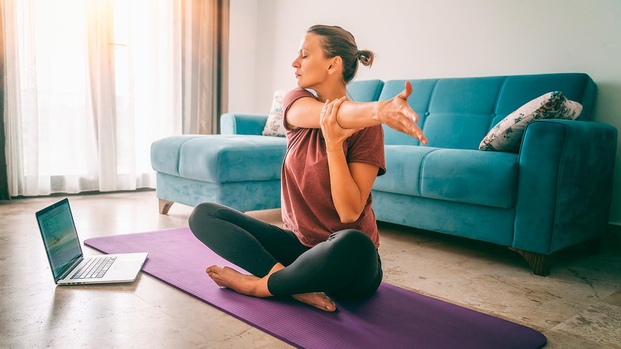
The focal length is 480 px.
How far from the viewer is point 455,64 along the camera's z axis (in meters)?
3.22

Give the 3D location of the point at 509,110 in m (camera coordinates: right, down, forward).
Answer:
(1.08, -0.35, 2.61)

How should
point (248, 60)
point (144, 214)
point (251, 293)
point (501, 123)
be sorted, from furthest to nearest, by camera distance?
point (248, 60)
point (144, 214)
point (501, 123)
point (251, 293)

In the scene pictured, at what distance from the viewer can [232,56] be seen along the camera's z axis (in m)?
4.68

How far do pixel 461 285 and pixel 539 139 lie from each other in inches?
26.3

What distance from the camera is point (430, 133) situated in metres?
2.90

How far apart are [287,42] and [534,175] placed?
306cm

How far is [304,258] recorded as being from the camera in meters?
1.30

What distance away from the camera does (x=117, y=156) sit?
383 cm

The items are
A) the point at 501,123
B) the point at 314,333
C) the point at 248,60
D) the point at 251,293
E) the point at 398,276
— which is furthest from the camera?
the point at 248,60

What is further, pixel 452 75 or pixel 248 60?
pixel 248 60

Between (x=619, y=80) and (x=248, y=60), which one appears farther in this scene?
(x=248, y=60)

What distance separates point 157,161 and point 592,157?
2344mm

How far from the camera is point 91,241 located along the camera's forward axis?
7.09 ft

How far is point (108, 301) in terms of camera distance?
4.77 ft

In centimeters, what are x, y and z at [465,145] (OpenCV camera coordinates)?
(88, -16, 272)

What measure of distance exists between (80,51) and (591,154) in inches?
133

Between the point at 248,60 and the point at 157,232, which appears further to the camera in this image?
the point at 248,60

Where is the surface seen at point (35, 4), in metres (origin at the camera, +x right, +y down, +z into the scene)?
(-1.88, -1.16, 3.29)

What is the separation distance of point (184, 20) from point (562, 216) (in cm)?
338

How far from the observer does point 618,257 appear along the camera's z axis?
91.5 inches

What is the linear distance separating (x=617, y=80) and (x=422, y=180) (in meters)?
1.22

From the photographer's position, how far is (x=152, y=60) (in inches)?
157
